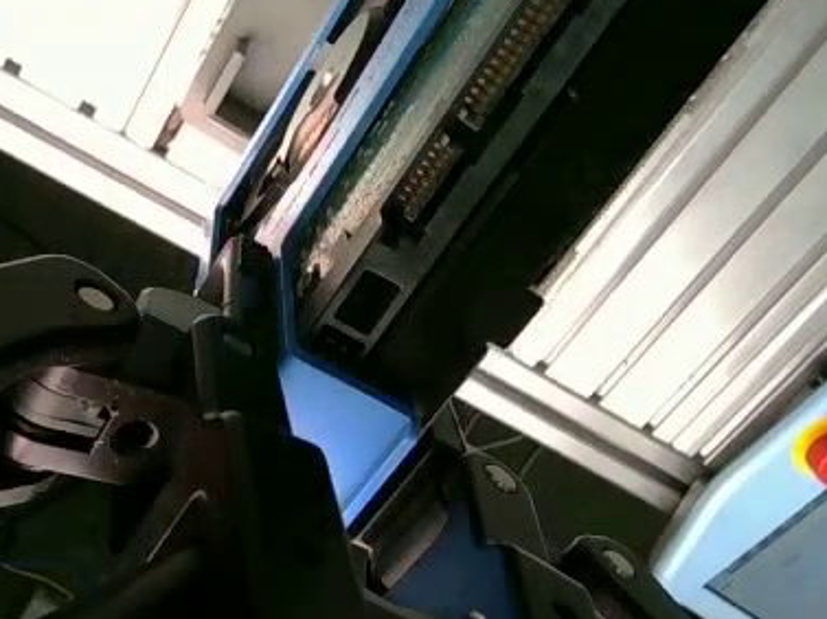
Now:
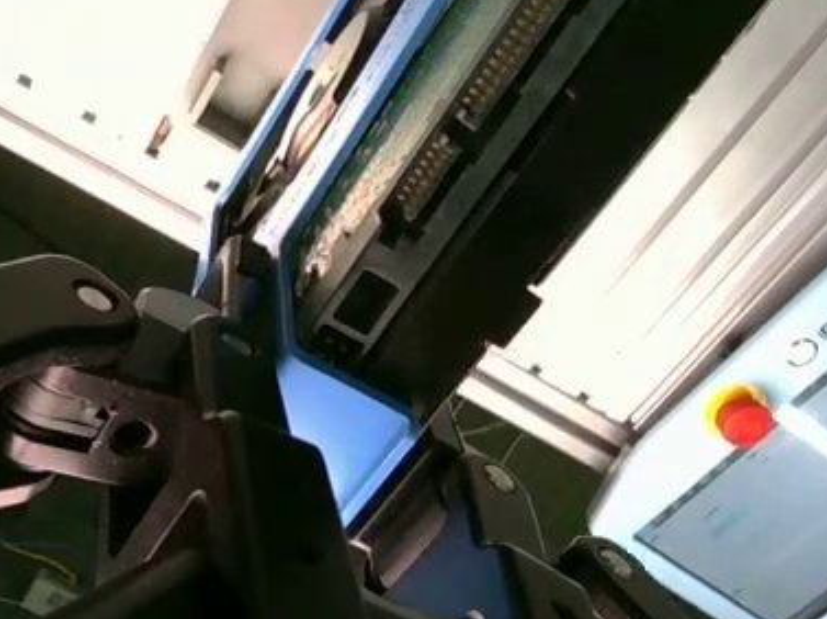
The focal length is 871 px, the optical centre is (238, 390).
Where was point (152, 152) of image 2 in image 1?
[159, 149]
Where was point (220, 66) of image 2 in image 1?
[242, 47]
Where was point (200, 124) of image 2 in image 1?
[218, 114]
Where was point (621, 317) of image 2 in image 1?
[695, 338]
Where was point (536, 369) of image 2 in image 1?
[596, 397]
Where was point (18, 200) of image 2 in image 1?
[13, 205]
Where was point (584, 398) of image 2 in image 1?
[649, 429]
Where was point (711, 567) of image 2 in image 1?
[790, 618]
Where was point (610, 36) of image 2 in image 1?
moved
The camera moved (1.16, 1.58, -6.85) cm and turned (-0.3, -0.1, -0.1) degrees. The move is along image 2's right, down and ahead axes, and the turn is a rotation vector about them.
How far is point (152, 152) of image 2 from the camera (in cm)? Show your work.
Same point in image 1: (159, 149)
Lens distortion: small
Without the rotation = (159, 149) rotated by (0.3, 0.1, 0.1) degrees = (161, 144)
Parallax in x = 161 - 152 = 9 px, too small to triangulate
Depth ≈ 50.3 cm
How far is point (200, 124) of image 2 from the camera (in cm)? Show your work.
Same point in image 1: (218, 114)
Lens distortion: small
Without the rotation = (218, 114) rotated by (0.3, 0.1, 0.1) degrees = (220, 109)
Parallax in x = 220 - 200 = 20 px
Pixels from centre = 220 - 238 = -18 px
Depth = (focal length × move right - pixels from centre × move ahead) / parallax = (871 × 1.16 - (-18) × (-6.85)) / 20 = (1010.36 - 123.3) / 20 = 887.06 / 20 = 44.4 cm
